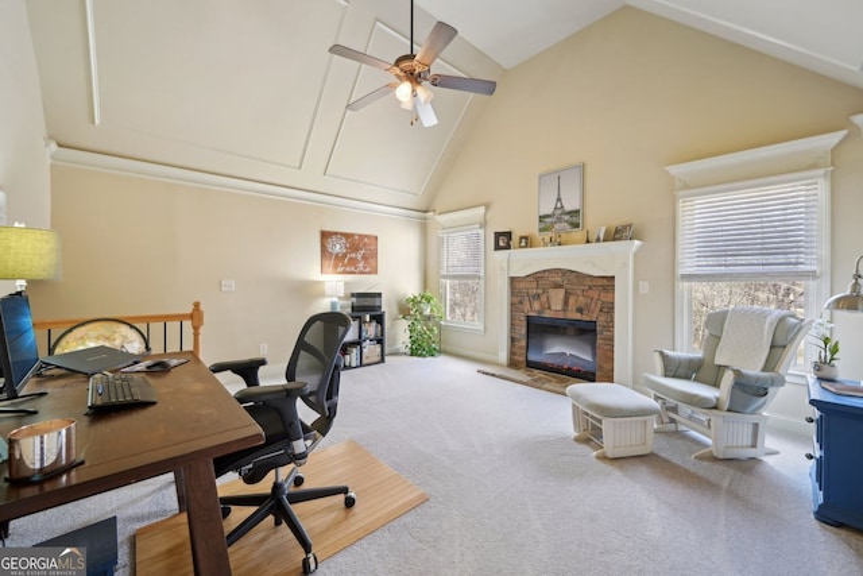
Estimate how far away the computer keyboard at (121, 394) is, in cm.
130.3
